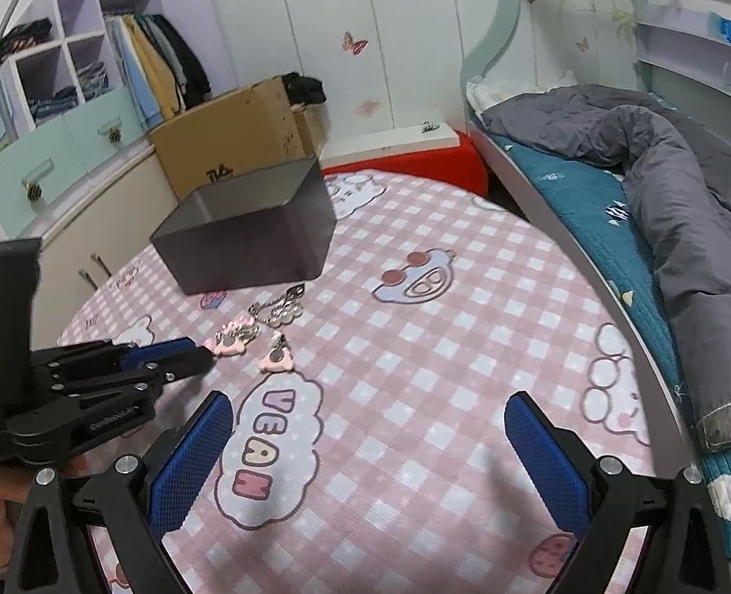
> For my depth test, please say which of the white cabinet at pixel [95, 239] and point [425, 209] is the farther object.
the white cabinet at pixel [95, 239]
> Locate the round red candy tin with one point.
round red candy tin not visible
> How much distance separates the camera from the red seat?
about 1358 mm
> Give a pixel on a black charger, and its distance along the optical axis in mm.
not in this picture
> At which pixel can you see the open grey metal tin, and how far away, in mm?
[253, 234], 234 mm
